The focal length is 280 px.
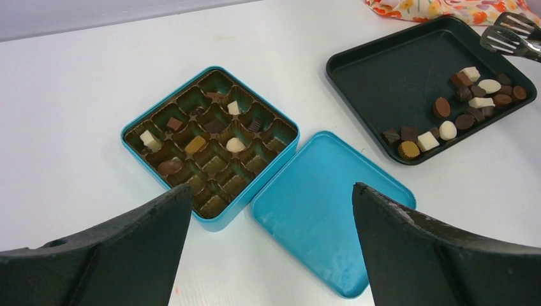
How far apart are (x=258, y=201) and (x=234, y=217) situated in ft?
0.130

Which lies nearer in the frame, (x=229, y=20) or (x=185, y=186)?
(x=185, y=186)

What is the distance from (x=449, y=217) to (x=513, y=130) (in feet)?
0.745

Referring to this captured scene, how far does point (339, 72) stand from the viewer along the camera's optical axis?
510 millimetres

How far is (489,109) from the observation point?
47.0 centimetres

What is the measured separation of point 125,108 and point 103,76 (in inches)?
3.28

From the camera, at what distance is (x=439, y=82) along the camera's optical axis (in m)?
0.517

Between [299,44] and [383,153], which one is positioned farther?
[299,44]

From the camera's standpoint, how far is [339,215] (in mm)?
390

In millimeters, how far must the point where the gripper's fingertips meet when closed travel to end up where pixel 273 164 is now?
212

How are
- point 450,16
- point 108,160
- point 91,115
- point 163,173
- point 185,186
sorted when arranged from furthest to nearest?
point 450,16, point 91,115, point 108,160, point 163,173, point 185,186

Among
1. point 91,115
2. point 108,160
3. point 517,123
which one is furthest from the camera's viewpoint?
point 517,123

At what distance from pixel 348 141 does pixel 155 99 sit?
0.327 m

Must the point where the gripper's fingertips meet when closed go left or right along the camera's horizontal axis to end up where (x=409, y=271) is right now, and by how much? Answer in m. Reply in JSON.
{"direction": "right", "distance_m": 0.044}

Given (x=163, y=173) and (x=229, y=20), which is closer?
(x=163, y=173)

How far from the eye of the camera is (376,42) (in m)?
0.522

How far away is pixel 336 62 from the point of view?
0.503 m

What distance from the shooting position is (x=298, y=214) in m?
0.387

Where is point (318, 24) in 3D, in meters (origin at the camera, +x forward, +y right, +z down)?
(0.565, 0.089, -0.267)

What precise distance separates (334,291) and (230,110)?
29.1cm

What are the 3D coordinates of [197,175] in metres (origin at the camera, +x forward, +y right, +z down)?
(0.394, -0.111, 0.031)

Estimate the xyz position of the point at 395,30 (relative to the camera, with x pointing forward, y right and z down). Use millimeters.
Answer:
(573, 253, -258)

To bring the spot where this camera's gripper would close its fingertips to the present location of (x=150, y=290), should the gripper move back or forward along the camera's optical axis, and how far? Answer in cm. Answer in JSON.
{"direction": "back", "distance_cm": 5.2}

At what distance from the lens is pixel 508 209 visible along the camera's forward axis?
0.415 metres

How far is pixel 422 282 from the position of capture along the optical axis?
0.257ft

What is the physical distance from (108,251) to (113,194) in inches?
14.26

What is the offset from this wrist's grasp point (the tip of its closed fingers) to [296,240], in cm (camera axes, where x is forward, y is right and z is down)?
(22.2, 3.2, 9.8)
